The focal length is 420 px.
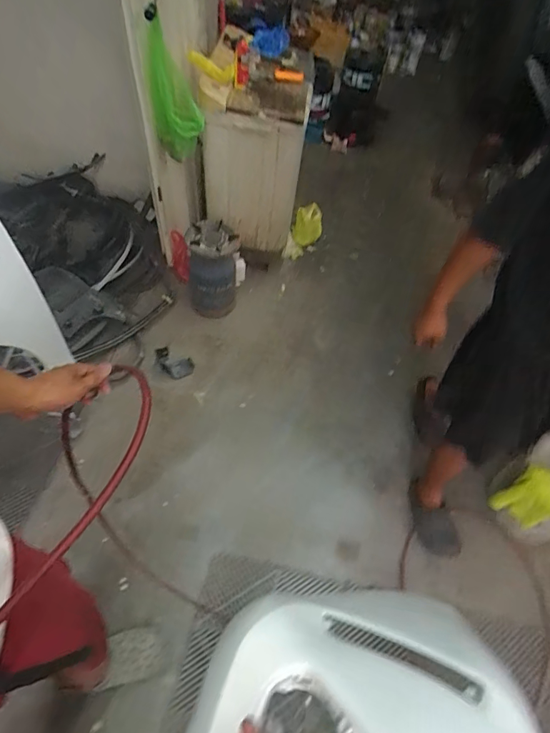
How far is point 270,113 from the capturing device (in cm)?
139.7

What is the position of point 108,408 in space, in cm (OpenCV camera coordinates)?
(-58.0, 14.5, 146.2)

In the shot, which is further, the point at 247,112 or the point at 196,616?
the point at 247,112

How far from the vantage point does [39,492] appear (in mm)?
1328

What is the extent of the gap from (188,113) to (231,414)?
1062 millimetres

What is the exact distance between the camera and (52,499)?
143.6 centimetres

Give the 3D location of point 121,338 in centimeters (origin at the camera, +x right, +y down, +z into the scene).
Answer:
(-63.5, -11.6, 173.3)

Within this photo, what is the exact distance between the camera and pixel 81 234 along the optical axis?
6.364 feet

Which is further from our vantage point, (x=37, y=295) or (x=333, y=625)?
(x=37, y=295)

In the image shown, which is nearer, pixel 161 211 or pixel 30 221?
pixel 161 211

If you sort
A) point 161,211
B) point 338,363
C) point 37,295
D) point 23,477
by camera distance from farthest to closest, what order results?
point 338,363
point 161,211
point 23,477
point 37,295

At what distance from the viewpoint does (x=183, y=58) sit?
54.41 inches

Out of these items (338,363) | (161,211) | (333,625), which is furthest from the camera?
(338,363)

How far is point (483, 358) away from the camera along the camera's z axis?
110.6 cm

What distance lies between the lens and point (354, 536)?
1.370m

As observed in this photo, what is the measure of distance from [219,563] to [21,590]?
2.920ft

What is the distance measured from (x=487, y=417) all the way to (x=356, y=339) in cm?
83.2

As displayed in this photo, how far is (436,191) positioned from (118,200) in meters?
1.830

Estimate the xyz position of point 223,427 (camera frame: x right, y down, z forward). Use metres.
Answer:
(-0.195, 0.233, 1.603)

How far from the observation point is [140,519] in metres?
1.354

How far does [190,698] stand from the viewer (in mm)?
1065

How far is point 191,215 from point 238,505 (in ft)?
3.883

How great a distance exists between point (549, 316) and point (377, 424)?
84.2 cm
